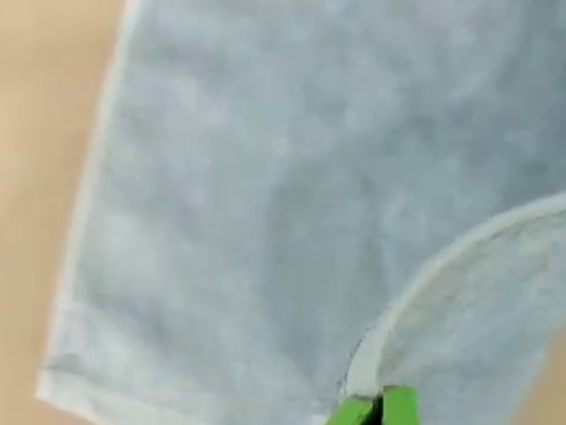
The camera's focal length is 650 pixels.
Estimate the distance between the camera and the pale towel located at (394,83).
256 mm

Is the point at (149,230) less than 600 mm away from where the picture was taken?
yes

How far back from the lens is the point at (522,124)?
249 mm

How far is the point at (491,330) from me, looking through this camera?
251 mm

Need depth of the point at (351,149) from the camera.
258 mm

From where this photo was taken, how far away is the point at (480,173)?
251 mm

